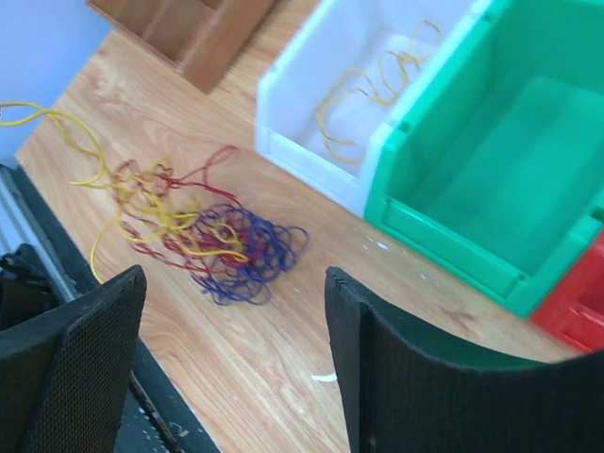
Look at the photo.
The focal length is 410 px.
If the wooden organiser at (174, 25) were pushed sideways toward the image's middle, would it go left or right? Right
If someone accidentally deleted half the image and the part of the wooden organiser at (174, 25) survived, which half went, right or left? Right
